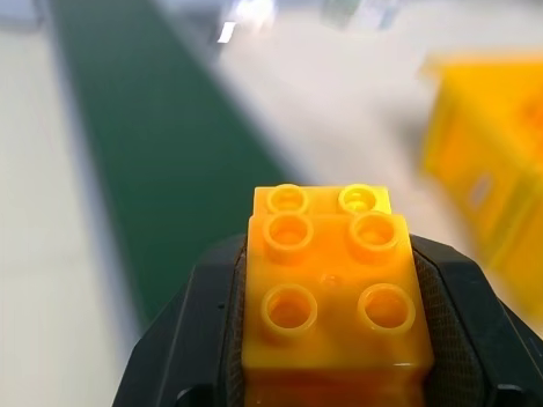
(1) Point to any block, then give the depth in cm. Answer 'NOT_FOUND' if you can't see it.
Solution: (x=331, y=291), 8 cm
